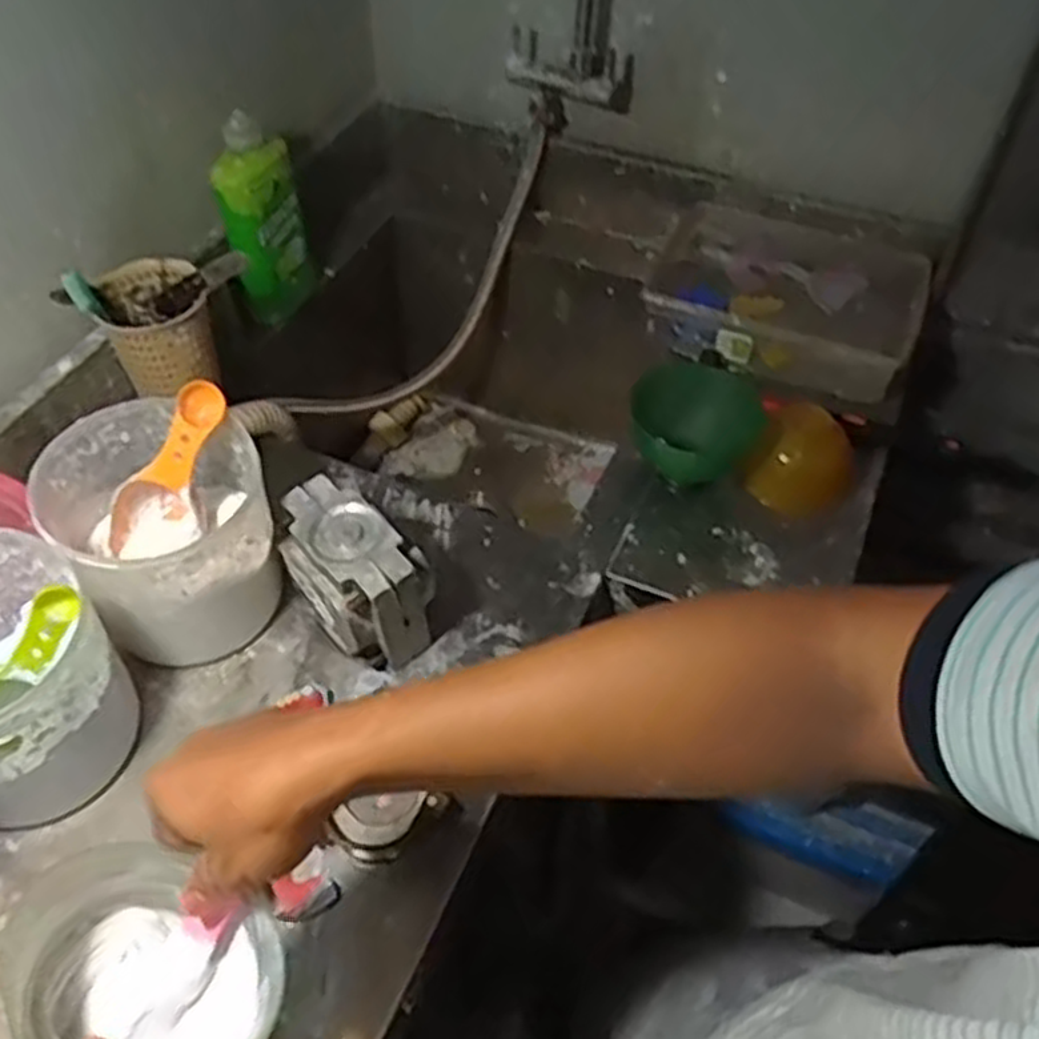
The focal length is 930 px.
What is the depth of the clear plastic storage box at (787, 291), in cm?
101.2
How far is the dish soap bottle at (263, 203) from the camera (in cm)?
97.6
